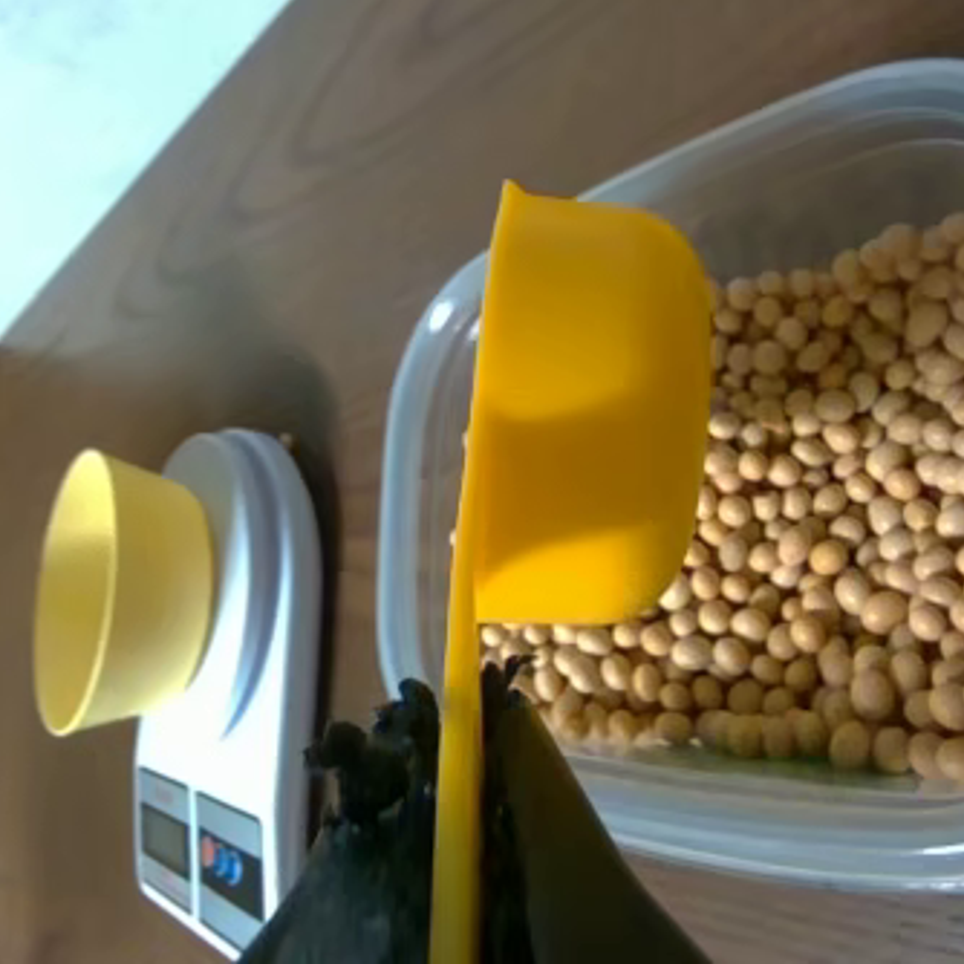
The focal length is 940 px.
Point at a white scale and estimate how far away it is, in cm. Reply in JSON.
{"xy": [217, 777], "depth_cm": 39.4}
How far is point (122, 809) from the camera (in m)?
0.538
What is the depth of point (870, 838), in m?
0.125
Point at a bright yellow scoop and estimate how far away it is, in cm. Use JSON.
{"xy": [590, 399], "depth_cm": 11.5}
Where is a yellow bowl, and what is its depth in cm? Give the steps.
Position in the image: (128, 546)
Edges: (113, 719), (136, 469)
Apparent size = √((136 − 113)² + (719 − 469)²) = 251 px
Physical size ≈ 9.9 cm
Depth = focal length × physical size ÷ apparent size = 940 × 9.9 ÷ 251 = 37.1 cm
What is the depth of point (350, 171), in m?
0.434
